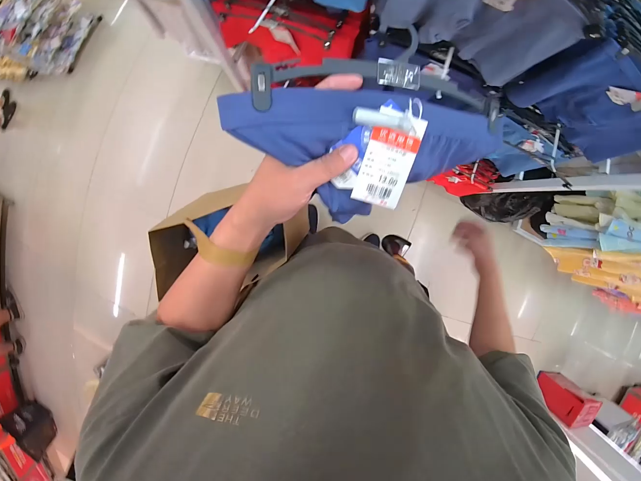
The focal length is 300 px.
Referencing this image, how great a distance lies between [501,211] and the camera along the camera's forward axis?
126.7 centimetres

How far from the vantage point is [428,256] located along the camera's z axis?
5.147 feet

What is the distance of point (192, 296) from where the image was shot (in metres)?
0.30

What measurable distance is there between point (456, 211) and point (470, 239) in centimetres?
98.5

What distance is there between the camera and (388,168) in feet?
0.86

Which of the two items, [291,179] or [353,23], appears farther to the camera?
[353,23]

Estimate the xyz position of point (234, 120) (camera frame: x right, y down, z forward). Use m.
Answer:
(-0.067, -0.093, 0.210)

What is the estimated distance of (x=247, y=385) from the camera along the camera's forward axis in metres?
0.19

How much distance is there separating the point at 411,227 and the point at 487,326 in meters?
1.11

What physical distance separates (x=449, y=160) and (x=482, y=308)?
1.040 feet

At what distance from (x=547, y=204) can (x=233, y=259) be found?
1.29 m

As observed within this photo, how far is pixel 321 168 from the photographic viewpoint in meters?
0.26

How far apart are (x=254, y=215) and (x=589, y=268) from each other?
1.29m

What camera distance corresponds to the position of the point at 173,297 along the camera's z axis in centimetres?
30.6

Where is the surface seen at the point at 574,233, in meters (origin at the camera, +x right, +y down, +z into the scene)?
(0.932, -0.022, 0.797)

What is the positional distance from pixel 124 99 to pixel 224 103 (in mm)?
1542

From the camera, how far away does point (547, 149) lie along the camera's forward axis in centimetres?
59.0

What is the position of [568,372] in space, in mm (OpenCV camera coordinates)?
(2086, 1127, 1660)

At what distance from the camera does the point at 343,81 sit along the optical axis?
8.35 inches

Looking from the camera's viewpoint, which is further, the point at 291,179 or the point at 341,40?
the point at 341,40
